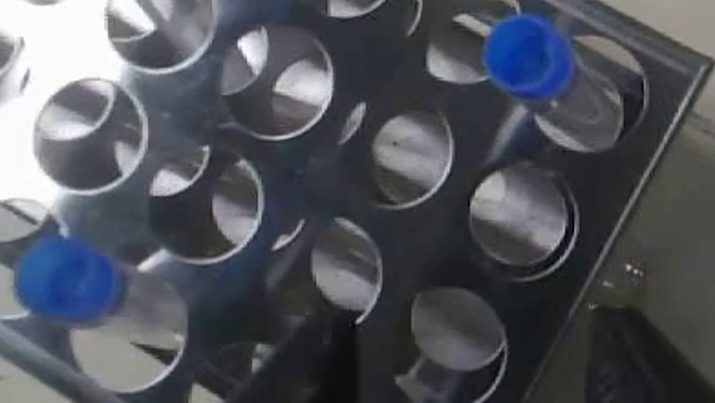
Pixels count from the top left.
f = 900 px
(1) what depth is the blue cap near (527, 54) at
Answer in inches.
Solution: 5.2 inches
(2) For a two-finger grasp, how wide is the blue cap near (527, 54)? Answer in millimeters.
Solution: 14 millimeters
